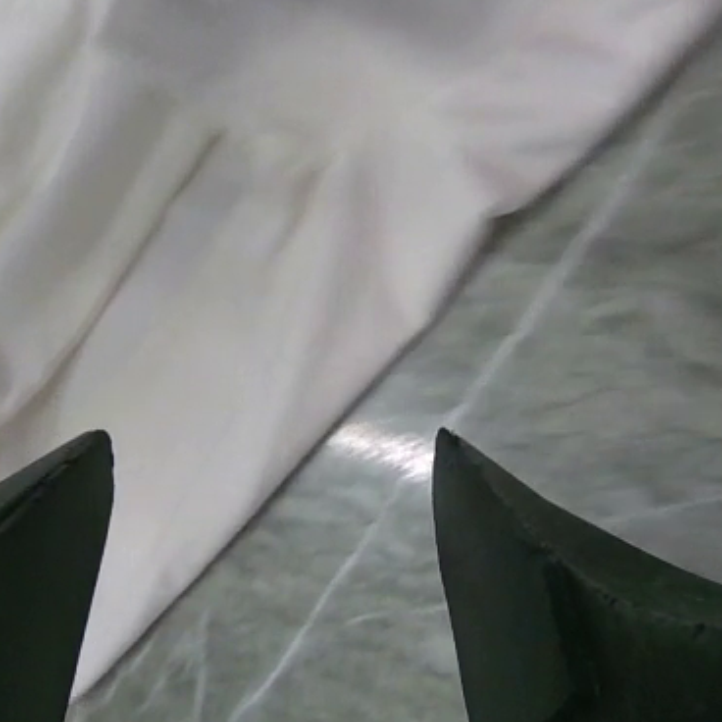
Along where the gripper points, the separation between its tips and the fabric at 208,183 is 161 mm.
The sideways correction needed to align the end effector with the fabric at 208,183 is 30 mm left.
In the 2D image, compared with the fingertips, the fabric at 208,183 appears higher.
